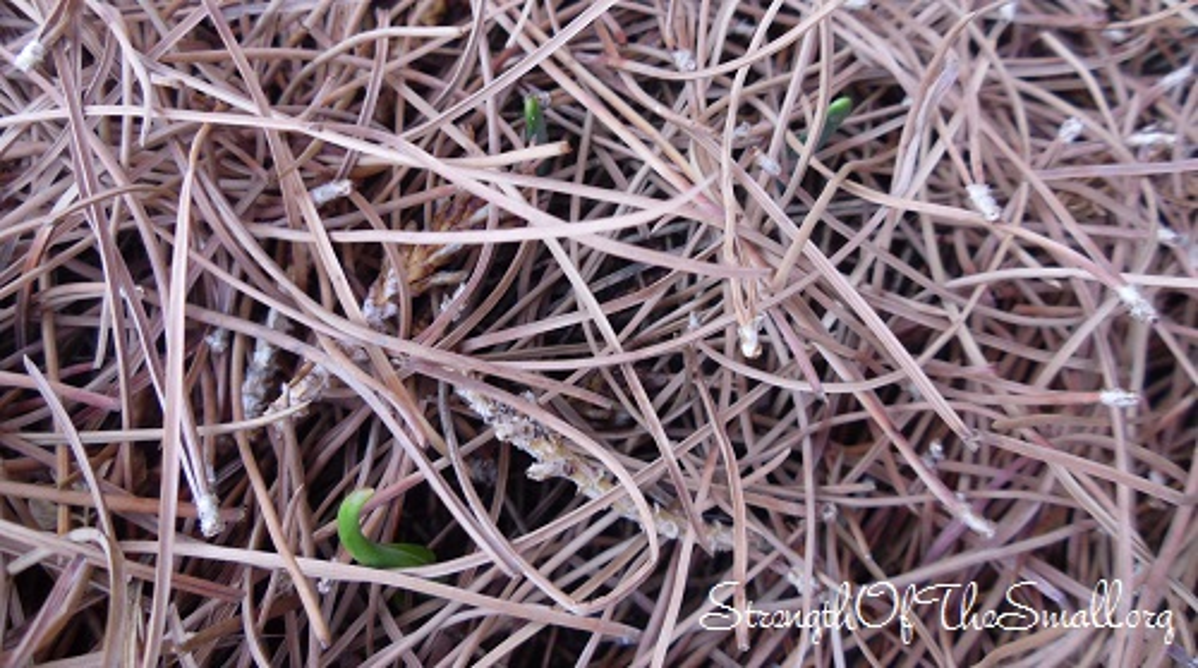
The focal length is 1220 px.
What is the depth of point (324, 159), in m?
0.248
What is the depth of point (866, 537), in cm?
25.4
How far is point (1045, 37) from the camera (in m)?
0.279
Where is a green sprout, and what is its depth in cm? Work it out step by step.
Position in the image: (370, 547)
Edges: (339, 511), (415, 566)
Apparent span = √((415 − 339)² + (566 − 511)²) = 94 px
Physical span ≈ 1.7 cm
Distance from the camera = focal length × physical span / apparent span = 1220 × 1.7 / 94 = 22.1 cm
